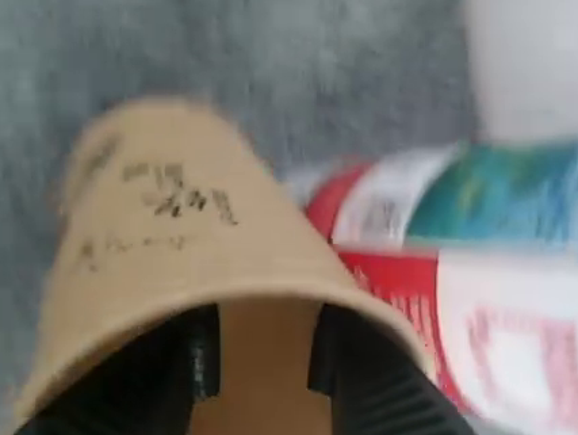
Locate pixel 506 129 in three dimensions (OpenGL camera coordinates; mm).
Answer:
(92, 37, -264)

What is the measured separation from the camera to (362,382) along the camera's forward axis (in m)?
0.10

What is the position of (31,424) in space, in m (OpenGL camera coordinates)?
(-0.038, -0.031, -0.089)

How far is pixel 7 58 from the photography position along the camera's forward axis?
0.16 metres

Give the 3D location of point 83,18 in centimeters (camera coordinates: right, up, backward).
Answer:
(-5.8, 5.6, -17.2)

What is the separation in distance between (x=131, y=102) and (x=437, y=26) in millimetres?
139

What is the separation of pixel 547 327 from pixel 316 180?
3.43 inches

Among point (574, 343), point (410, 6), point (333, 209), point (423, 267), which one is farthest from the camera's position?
point (410, 6)

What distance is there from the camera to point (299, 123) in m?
0.21

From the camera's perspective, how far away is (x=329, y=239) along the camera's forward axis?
15.3cm

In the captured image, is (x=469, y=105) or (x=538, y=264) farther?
(x=469, y=105)

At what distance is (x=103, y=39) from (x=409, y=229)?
0.10m

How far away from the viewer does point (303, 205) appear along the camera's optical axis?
0.558 ft

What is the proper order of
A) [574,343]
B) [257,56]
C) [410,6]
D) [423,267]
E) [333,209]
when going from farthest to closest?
[410,6] → [257,56] → [333,209] → [423,267] → [574,343]

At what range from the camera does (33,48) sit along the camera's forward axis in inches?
6.45

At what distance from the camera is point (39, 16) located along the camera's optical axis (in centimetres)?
16.5

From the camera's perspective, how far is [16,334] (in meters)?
0.16

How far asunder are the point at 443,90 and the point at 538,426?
0.17 meters

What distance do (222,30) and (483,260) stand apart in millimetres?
121

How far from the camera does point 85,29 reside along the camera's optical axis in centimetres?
17.2

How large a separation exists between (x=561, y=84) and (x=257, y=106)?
121 millimetres

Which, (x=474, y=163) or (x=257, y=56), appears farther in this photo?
(x=257, y=56)

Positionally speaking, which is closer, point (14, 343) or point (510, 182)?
point (510, 182)
